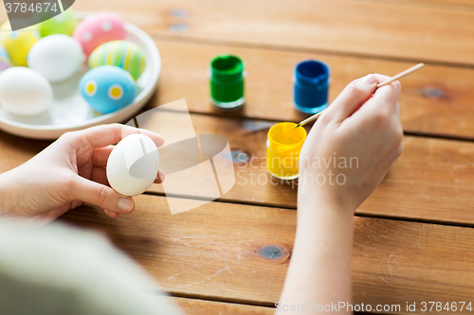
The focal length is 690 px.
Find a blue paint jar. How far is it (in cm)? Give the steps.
Location: (311, 86)
Edge pixels: (310, 113), (312, 61)
Apparent size = sqrt((312 - 310)^2 + (113 - 61)^2) = 52 px
Physical size ≈ 5.0 cm
Distance from the camera = focal length * physical size / apparent size = 690 * 5.0 / 52 = 66.3 cm
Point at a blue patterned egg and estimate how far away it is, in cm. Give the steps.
Location: (107, 88)
Edge pixels: (79, 86), (136, 90)
Apparent size = sqrt((136 - 79)^2 + (90 - 86)^2) = 57 px
Physical size ≈ 5.4 cm
Distance from the camera = focal length * physical size / apparent size = 690 * 5.4 / 57 = 65.4 cm
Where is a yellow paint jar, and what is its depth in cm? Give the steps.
Location: (284, 149)
Edge pixels: (282, 179), (287, 122)
Apparent size = sqrt((287 - 282)^2 + (179 - 122)^2) = 57 px
Physical size ≈ 5.0 cm
Distance from the camera = focal length * physical size / apparent size = 690 * 5.0 / 57 = 60.5 cm
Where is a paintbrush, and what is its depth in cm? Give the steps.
Location: (378, 85)
Edge pixels: (293, 128), (424, 64)
Apparent size = sqrt((424 - 293)^2 + (128 - 64)^2) = 146 px
Physical size ≈ 11.8 cm
Distance from the camera = focal length * physical size / apparent size = 690 * 11.8 / 146 = 55.8 cm
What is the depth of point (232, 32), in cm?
76.7
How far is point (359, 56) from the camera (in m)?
0.737
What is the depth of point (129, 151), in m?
0.553
